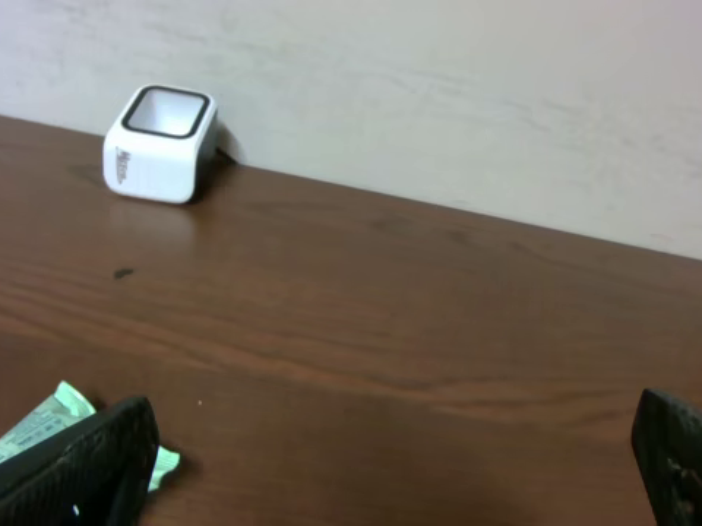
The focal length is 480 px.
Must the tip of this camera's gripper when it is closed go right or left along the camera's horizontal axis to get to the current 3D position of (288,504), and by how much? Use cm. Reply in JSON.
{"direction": "left", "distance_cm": 3.9}

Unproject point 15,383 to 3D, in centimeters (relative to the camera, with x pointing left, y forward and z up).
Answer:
(19.5, 29.0, -7.0)

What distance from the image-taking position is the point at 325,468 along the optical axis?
10.64 inches

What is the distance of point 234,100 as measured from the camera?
580 millimetres

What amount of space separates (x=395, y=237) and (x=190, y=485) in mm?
331

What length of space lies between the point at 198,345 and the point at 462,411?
0.618 ft

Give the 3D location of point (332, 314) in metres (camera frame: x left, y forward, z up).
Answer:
(0.014, 0.389, -0.042)

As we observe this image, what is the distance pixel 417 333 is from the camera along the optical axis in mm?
385

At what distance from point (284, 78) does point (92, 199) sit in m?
0.246

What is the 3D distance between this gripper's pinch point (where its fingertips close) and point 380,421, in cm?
22.0

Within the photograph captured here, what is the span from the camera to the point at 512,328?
411 millimetres

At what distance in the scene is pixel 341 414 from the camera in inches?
11.97

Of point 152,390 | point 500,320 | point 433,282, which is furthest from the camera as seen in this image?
point 433,282

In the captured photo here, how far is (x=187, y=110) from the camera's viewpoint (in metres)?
0.521

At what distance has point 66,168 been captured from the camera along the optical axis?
529 mm

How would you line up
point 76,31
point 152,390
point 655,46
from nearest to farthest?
1. point 152,390
2. point 655,46
3. point 76,31

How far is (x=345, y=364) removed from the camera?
34.3cm

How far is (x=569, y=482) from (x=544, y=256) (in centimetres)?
30.8

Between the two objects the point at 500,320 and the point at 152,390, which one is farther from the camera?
the point at 500,320

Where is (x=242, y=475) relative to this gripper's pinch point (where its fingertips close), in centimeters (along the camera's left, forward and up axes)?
(6.5, 16.5, -8.0)

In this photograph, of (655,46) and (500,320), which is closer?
(500,320)

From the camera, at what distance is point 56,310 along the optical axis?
1.133ft

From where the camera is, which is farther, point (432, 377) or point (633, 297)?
point (633, 297)

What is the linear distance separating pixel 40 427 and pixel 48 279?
0.171 metres

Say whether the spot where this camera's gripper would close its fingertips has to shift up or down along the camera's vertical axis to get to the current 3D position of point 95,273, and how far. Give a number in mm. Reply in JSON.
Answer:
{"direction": "up", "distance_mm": 26}

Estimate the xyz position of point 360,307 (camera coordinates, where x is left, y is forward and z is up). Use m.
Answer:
(-0.009, 0.402, -0.038)

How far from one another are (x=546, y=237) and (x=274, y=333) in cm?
38.8
